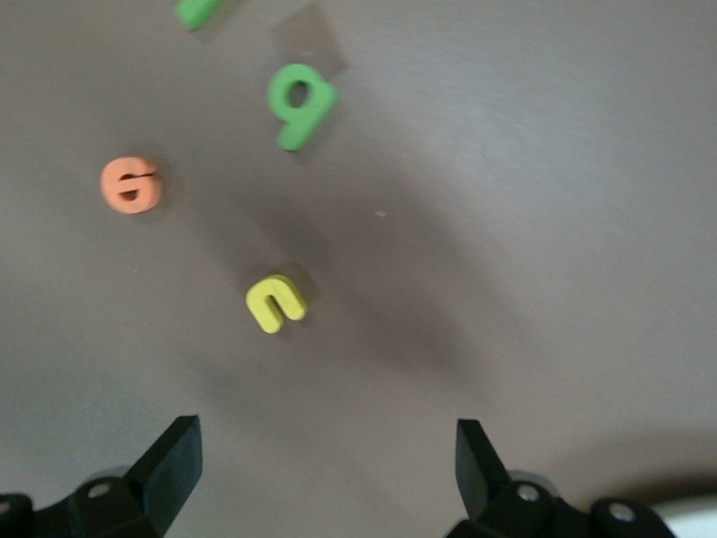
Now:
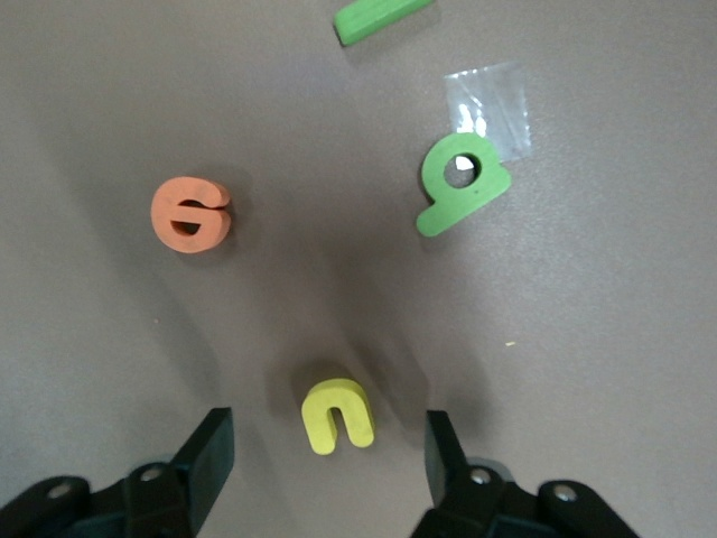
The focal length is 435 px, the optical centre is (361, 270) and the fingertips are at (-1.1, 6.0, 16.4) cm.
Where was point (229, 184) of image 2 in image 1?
[151, 156]
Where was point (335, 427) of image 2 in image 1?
[276, 310]
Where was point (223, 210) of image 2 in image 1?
[152, 175]
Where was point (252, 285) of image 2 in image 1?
[189, 225]
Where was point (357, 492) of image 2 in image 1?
[309, 357]
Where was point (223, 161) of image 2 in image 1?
[141, 140]
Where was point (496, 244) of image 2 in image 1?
[347, 143]
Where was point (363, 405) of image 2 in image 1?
[289, 288]
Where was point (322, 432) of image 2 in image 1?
[266, 315]
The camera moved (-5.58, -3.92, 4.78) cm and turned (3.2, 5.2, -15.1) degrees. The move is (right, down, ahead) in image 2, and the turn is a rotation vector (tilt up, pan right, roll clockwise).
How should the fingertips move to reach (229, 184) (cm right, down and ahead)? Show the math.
In image 1: (151, 156)
Lens distortion: small
Without the rotation = (151, 156) rotated by (-3.2, -5.2, 15.1) degrees = (140, 120)
Shift in x = 140 − 229 = -89 px
Pixels from centre = 140 − 361 = -221 px
Depth = (focal length × move right − pixels from centre × move ahead) ÷ shift = (435 × (-5.58) − (-221) × 4.78) ÷ (-89) = (-2427.3 − (-1056.38)) ÷ (-89) = -1370.92 ÷ (-89) = 15.4 cm
Right of the camera = (x − centre x) × depth ÷ focal length = (229 − 361) × 15.4 ÷ 435 = -4.7 cm
Down from the camera = (y − centre y) × depth ÷ focal length = (184 − 270) × 15.4 ÷ 435 = -3.0 cm
From the fingertips = (right, down, depth) − fingertips = (-4.7, -3.0, 15.4) − (-1.1, 6.0, 16.4) = (-3.6, -9.0, -1.0) cm
Between the fingers? no
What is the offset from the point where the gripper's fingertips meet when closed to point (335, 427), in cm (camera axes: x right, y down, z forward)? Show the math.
In image 1: (276, 310)
Lens distortion: small
Without the rotation = (276, 310) rotated by (-3.2, -5.2, 15.1) degrees = (223, 306)
Shift in y = 306 − 427 = -121 px
Pixels from centre = 306 − 270 = 36 px
Depth = (focal length × move down − pixels from centre × move ahead) ÷ shift = (435 × (-3.92) − 36 × 4.78) ÷ (-121) = (-1705.2 − 172.08) ÷ (-121) = -1877.28 ÷ (-121) = 15.5 cm
Right of the camera = (x − centre x) × depth ÷ focal length = (335 − 361) × 15.5 ÷ 435 = -0.9 cm
Down from the camera = (y − centre y) × depth ÷ focal length = (427 − 270) × 15.5 ÷ 435 = 5.6 cm
From the fingertips = (right, down, depth) − fingertips = (-0.9, 5.6, 15.5) − (-1.1, 6.0, 16.4) = (0.2, -0.4, -0.9) cm
Between the fingers? yes
